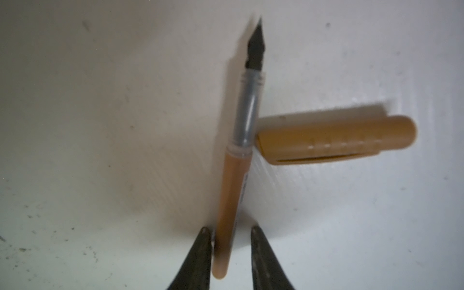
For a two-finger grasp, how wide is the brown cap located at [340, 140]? About 1.6 cm.
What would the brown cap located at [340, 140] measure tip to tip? About 5.8 cm.
